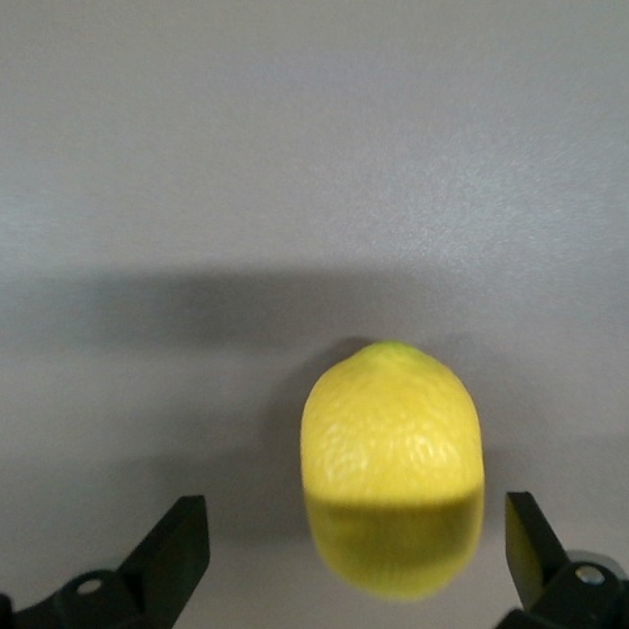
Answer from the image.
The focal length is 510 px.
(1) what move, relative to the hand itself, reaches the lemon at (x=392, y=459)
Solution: Seen from the gripper's frame, the fingertips reach the lemon at (x=392, y=459) by moving 1.1 centimeters to the right, 2.4 centimeters up and 2.3 centimeters back.
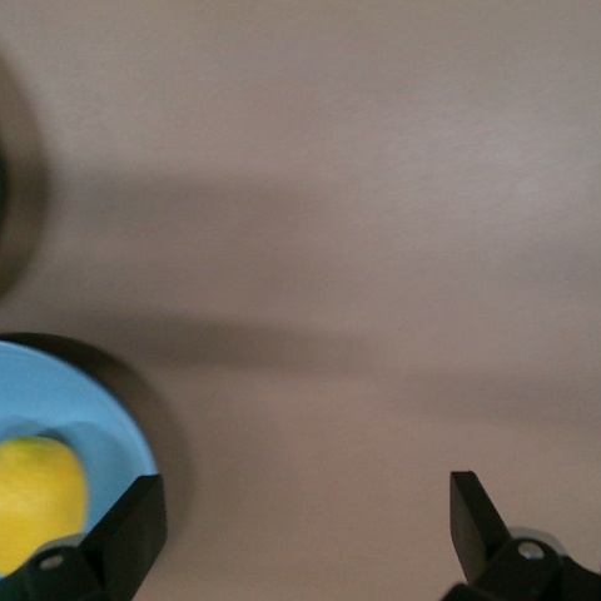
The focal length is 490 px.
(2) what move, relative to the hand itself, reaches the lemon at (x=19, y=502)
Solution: Seen from the gripper's frame, the fingertips reach the lemon at (x=19, y=502) by moving 16.8 centimeters to the left, 6.4 centimeters down and 9.9 centimeters forward.
